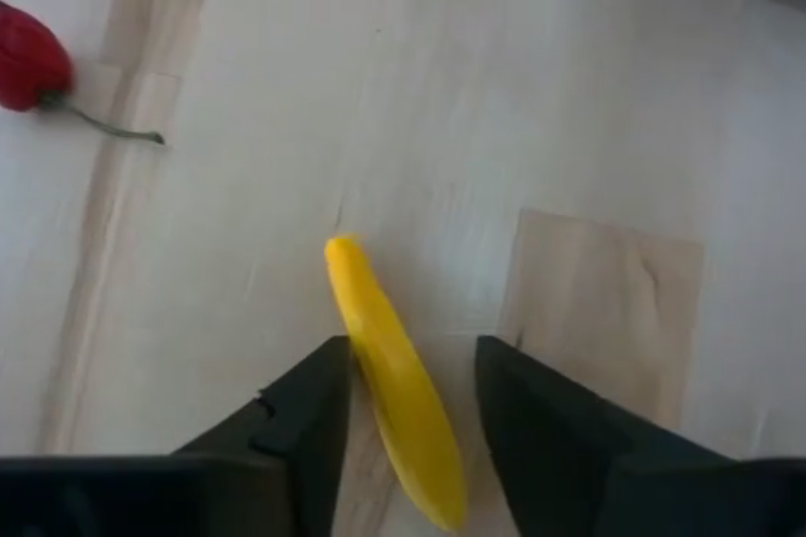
From the fingertips, the distance to the small red stemmed fruit at 8,58 comes to 11 cm.
